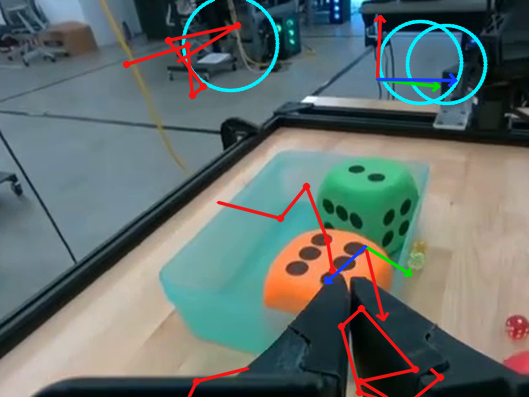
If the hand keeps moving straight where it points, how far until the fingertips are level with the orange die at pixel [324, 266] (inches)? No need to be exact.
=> around 7 inches
